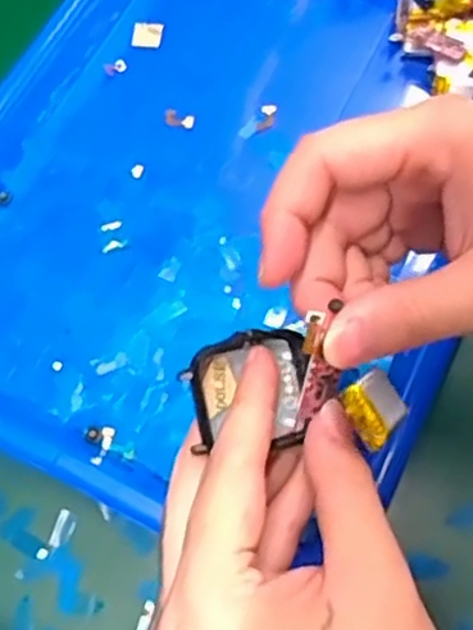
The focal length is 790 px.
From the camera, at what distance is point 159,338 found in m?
0.363

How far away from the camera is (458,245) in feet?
0.796

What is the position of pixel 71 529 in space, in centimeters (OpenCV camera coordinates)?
(-7.1, 9.1, 34.3)

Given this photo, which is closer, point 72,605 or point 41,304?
point 72,605

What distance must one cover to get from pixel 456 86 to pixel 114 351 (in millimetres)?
214

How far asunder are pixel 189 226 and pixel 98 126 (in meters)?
0.076

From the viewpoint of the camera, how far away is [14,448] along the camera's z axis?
32.9 centimetres

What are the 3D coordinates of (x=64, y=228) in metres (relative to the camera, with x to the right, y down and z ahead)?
(-0.085, -0.043, 0.386)

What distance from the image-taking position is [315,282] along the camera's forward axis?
0.253 m

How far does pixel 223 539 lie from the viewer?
0.701 feet

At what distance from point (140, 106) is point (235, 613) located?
0.282 metres

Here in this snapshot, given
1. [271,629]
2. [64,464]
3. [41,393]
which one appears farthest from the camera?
[41,393]

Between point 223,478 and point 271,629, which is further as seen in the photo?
point 223,478

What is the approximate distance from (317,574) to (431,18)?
0.303 meters

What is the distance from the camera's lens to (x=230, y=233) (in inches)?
15.06

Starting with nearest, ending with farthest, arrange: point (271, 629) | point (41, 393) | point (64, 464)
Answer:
point (271, 629) → point (64, 464) → point (41, 393)

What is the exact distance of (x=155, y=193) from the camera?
39.1 centimetres

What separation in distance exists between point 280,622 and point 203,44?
0.316 meters

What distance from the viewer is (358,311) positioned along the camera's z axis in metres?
0.241

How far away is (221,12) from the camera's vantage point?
1.417 feet

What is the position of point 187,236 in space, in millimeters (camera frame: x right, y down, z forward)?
(-24, -39, 382)

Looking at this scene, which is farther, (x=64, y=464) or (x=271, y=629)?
(x=64, y=464)

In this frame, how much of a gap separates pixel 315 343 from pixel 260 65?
0.754 ft
